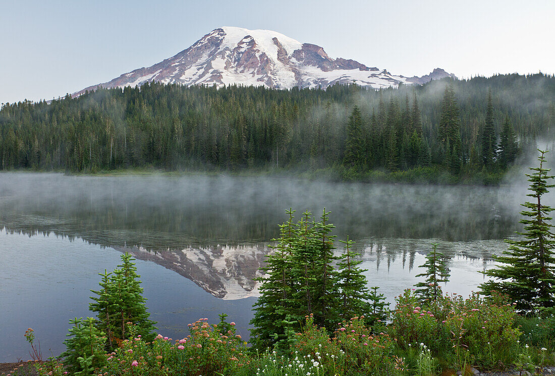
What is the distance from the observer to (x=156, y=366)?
589 cm

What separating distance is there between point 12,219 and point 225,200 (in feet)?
95.0

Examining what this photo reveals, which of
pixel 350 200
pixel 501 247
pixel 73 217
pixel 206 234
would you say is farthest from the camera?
pixel 350 200

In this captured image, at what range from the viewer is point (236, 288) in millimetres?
17594

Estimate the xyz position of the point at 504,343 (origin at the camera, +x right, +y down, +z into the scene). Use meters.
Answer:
(4.19, 2.88, 6.32)

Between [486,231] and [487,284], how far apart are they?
2431cm

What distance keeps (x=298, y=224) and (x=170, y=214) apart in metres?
31.3

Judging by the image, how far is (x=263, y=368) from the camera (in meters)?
6.17

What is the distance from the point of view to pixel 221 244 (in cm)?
2675

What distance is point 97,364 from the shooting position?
24.0ft

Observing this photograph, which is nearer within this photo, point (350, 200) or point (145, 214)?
point (145, 214)

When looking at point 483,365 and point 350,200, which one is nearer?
point 483,365

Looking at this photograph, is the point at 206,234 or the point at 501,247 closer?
the point at 501,247

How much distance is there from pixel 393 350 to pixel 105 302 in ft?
24.5

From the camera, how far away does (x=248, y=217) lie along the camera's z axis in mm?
39594

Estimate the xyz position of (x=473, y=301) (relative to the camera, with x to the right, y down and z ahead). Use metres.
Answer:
(4.78, 2.76, 8.36)

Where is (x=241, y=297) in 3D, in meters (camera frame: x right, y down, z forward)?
(-1.72, 5.29, 16.53)

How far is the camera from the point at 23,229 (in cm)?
3167

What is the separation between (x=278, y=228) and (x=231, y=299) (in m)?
16.0

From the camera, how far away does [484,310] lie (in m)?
7.21

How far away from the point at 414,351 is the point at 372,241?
21748mm

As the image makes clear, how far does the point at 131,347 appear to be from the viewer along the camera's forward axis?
6406 mm

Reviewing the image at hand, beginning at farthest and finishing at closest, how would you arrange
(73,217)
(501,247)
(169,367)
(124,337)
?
1. (73,217)
2. (501,247)
3. (124,337)
4. (169,367)
